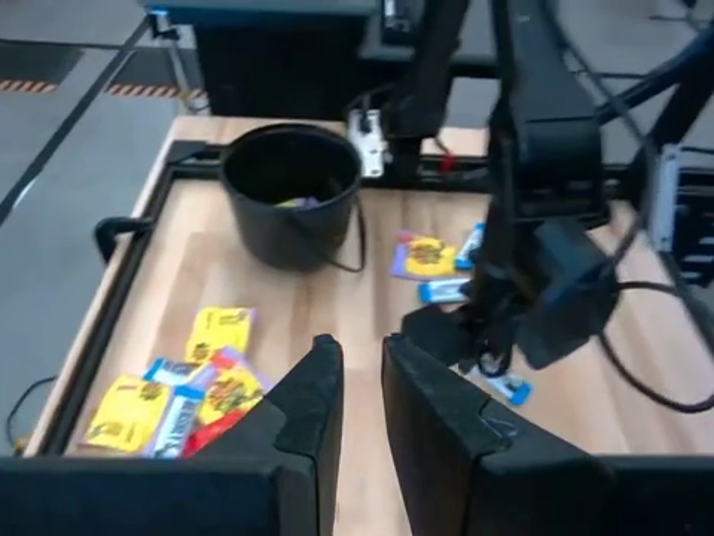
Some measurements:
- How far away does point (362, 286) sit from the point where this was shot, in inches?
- 25.1 inches
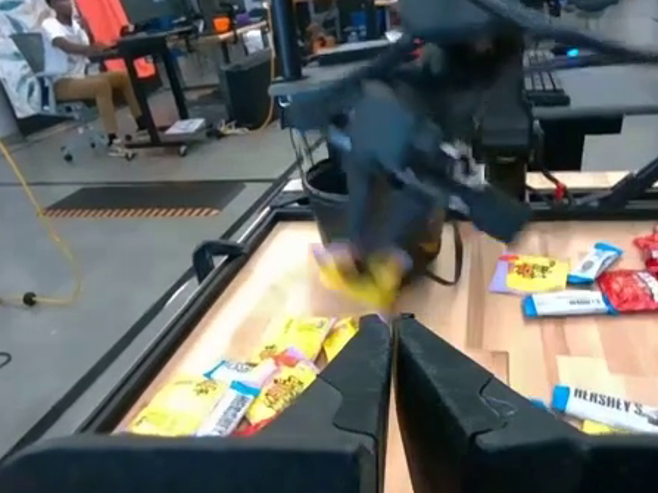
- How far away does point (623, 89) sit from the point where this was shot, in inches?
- 37.2 inches
